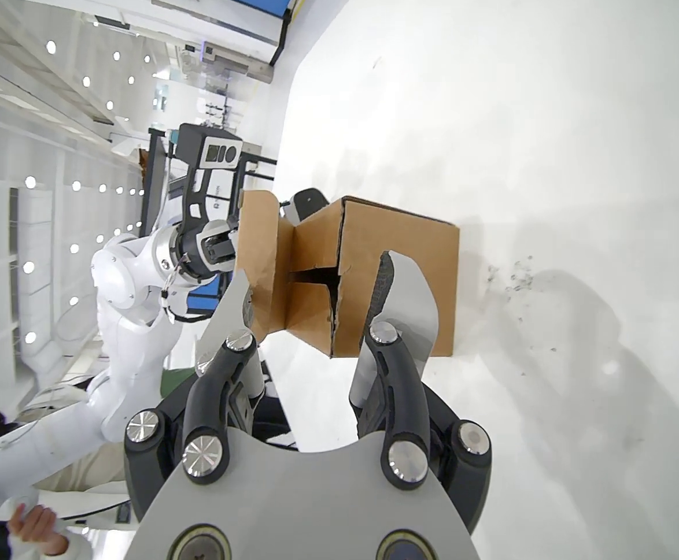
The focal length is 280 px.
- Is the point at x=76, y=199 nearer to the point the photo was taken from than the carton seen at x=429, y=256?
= nope
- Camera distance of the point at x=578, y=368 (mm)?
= 116
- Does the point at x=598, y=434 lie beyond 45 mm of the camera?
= yep
